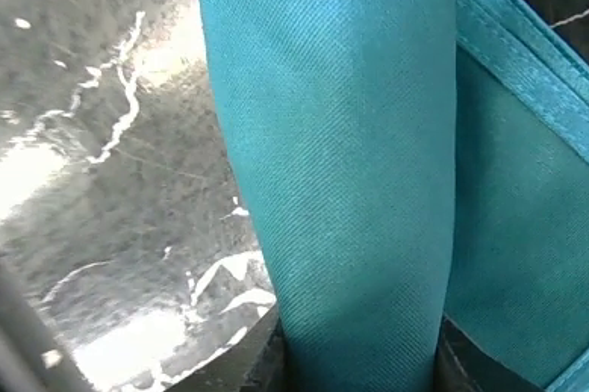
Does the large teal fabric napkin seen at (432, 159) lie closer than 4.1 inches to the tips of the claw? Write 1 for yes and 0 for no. 1
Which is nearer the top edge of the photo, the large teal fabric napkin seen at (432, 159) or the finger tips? the large teal fabric napkin seen at (432, 159)
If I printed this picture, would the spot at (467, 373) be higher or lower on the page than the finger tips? lower
